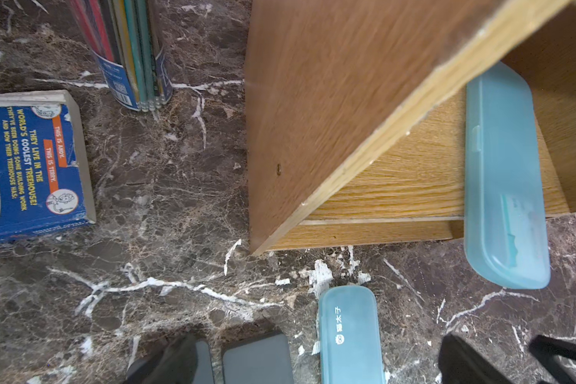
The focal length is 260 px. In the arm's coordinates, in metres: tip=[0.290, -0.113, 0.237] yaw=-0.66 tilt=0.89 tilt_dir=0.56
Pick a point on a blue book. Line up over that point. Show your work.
Blue book: pixel (22, 182)
Spot straight below the gripper: (238, 319)
Offset right in the image ≈ -0.204 m
Offset up in the image ≈ 0.113 m
Image right, in the arm's axes = (cos(yaw), sin(yaw)) = (cos(-0.66), sin(-0.66)) = (0.790, -0.613)
Image up, in the arm's axes = (-sin(yaw), cos(yaw)) = (0.613, 0.790)
Move = offset right * image right + offset up * image up = -0.204 * (0.790, -0.613) + 0.113 * (0.613, 0.790) = (-0.092, 0.214) m
Target = tip + move = (0.290, -0.113) + (-0.092, 0.214) = (0.198, 0.101) m
Length of the move = sqrt((-0.092)^2 + 0.214^2) = 0.233 m
Already lined up (within 0.02 m)? 0.233 >= 0.02, so no
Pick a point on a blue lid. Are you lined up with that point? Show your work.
Blue lid: pixel (506, 248)
Spot straight below the gripper: (238, 319)
Offset right in the image ≈ 0.167 m
Offset up in the image ≈ 0.050 m
Image right, in the arm's axes = (cos(yaw), sin(yaw)) = (cos(-0.66), sin(-0.66)) = (0.790, -0.613)
Image up, in the arm's axes = (-sin(yaw), cos(yaw)) = (0.613, 0.790)
Move = offset right * image right + offset up * image up = 0.167 * (0.790, -0.613) + 0.050 * (0.613, 0.790) = (0.163, -0.063) m
Target = tip + move = (0.290, -0.113) + (0.163, -0.063) = (0.453, -0.176) m
Length of the move = sqrt(0.163^2 + (-0.063)^2) = 0.175 m
Lined up (within 0.02 m)? 0.175 >= 0.02, so no
